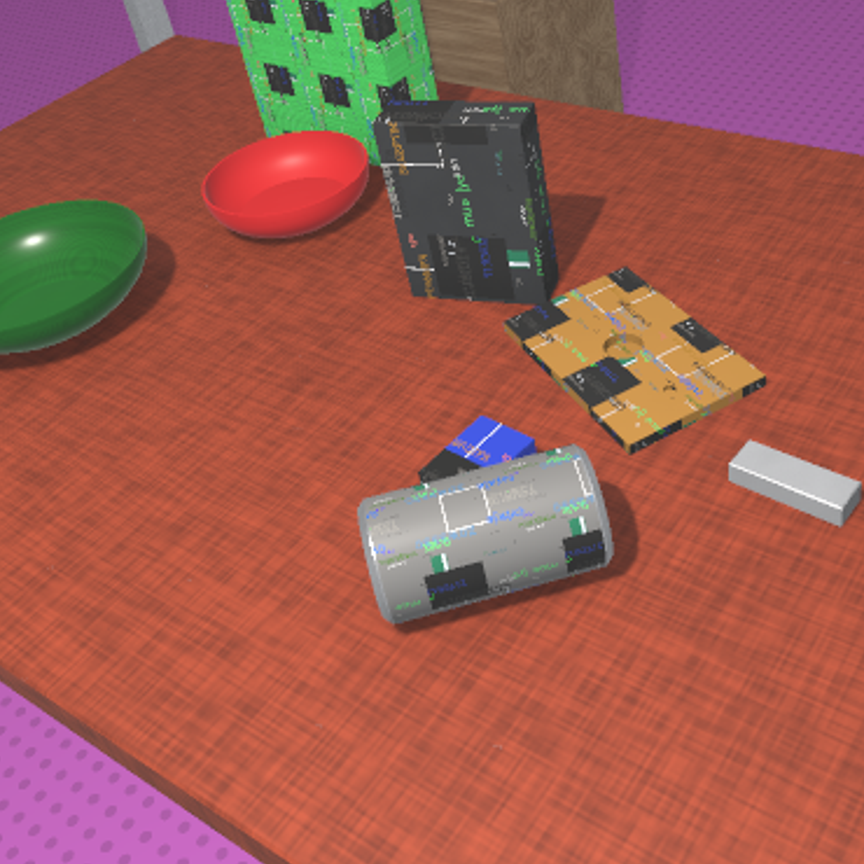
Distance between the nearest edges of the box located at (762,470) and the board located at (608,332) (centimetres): 4
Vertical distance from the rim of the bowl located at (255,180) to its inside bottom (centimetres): 3
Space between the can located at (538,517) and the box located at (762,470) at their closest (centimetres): 8
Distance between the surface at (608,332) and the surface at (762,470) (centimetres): 17
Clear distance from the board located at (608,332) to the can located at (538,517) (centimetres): 5
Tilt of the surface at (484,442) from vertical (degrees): 90
